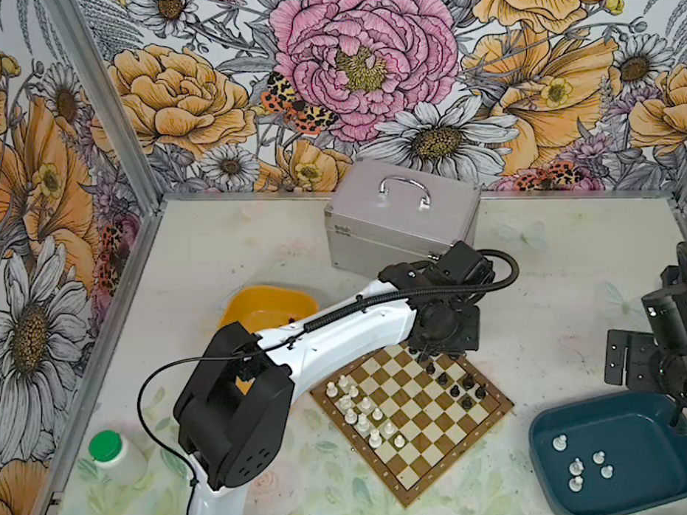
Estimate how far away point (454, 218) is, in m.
0.991
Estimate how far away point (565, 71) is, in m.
1.059
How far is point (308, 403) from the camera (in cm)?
94.6
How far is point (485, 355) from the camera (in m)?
0.996
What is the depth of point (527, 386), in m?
0.951
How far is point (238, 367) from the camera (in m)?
0.552
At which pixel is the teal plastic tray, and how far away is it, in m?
(594, 462), 0.864 m
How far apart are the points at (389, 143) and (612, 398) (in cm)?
65.4
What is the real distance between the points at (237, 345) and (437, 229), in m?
0.535
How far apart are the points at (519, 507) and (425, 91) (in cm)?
74.7
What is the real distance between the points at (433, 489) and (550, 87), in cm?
75.8
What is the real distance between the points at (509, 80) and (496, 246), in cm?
32.9
